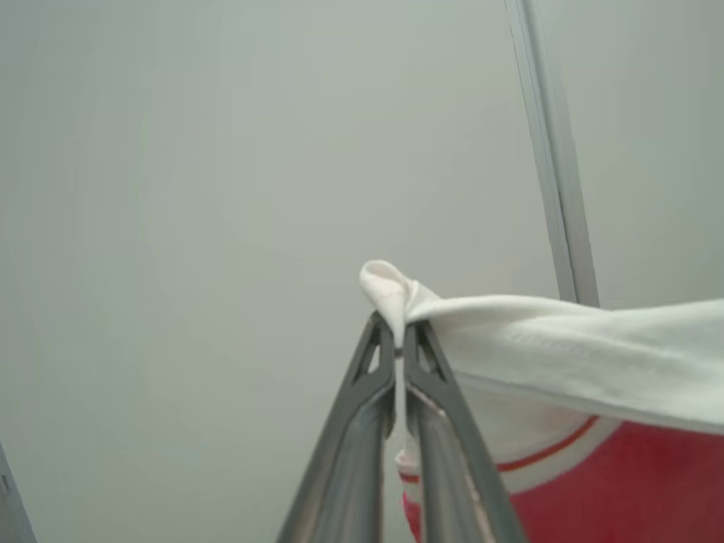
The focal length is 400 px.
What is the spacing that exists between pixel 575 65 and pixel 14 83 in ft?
2.643

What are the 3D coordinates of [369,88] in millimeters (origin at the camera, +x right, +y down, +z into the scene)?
(12, -270, 600)

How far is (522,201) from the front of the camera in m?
0.612

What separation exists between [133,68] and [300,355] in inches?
18.68

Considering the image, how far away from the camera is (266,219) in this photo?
2.004ft

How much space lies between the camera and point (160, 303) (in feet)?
2.025

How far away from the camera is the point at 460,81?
600 mm

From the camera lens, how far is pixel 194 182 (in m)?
0.607

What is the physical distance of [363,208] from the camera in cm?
61.0

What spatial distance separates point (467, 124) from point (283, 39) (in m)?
0.294

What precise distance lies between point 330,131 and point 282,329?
0.306 m

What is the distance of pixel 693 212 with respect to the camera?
0.606m

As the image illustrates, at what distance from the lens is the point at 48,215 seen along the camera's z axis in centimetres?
60.6

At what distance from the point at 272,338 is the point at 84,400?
297 mm

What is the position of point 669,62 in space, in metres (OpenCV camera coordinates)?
(0.497, -0.343, 0.594)

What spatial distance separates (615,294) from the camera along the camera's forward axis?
2.006 feet

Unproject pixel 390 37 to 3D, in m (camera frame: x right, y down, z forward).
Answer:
(0.042, -0.345, 0.596)

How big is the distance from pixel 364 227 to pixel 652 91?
0.516m
